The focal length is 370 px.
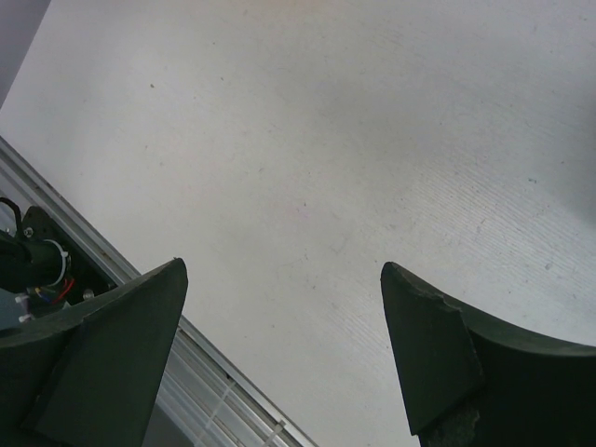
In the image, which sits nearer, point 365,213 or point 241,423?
point 365,213

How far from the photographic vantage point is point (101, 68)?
511 millimetres

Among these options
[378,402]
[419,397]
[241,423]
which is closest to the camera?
[419,397]

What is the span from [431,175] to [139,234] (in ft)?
1.20

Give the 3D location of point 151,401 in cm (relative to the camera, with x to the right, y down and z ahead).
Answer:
(-4.7, 5.5, 11.5)

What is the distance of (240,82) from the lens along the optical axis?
0.43 meters

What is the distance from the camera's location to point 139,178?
18.95 inches

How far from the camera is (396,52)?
36.9cm

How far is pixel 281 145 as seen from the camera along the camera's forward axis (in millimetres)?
411

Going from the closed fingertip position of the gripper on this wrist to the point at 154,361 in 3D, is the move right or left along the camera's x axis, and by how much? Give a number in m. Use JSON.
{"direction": "left", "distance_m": 0.040}

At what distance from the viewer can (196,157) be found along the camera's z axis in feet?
1.48

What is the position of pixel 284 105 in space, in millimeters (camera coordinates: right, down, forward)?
(-16, -139, 411)

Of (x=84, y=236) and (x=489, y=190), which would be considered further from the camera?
(x=84, y=236)

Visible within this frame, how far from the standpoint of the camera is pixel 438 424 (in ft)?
0.30

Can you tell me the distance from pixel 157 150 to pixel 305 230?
0.23 metres

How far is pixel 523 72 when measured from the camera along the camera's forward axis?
12.96 inches

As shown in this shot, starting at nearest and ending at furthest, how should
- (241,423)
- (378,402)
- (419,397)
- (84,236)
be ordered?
(419,397)
(378,402)
(241,423)
(84,236)

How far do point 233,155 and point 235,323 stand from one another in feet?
0.65

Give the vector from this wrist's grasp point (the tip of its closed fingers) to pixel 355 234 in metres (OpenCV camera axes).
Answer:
(0.065, -0.011, 0.231)

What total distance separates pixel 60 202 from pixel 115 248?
12.9cm

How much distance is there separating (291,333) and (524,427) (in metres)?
0.35

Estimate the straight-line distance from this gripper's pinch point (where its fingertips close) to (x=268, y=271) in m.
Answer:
0.27

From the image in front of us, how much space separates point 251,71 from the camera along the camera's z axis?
427mm

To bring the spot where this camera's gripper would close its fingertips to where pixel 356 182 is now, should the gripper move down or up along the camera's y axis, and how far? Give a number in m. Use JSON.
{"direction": "up", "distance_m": 0.065}

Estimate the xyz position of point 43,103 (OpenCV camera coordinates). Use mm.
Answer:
(-389, -191, 550)

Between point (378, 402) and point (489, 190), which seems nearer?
point (489, 190)

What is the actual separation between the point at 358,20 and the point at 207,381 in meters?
0.45
